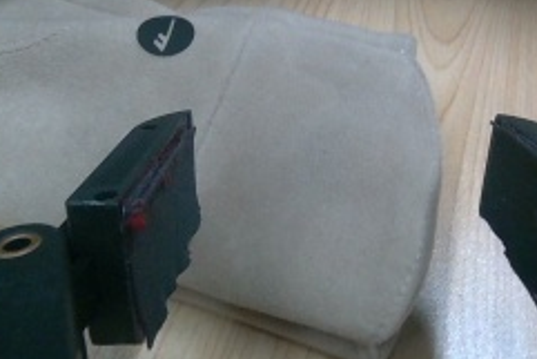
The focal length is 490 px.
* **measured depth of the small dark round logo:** 11.6 cm.
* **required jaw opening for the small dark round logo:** 1.3 cm.
